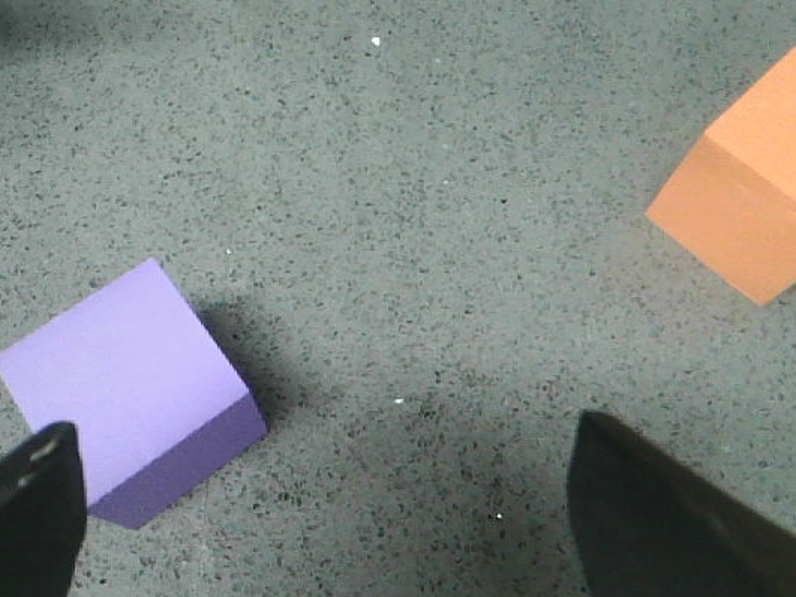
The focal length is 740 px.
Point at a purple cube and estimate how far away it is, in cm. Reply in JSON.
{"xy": [129, 386], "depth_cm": 23.4}
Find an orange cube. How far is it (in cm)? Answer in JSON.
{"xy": [744, 215], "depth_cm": 27.7}
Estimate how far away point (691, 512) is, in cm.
8.5
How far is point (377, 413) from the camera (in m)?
0.288
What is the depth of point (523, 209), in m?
0.324
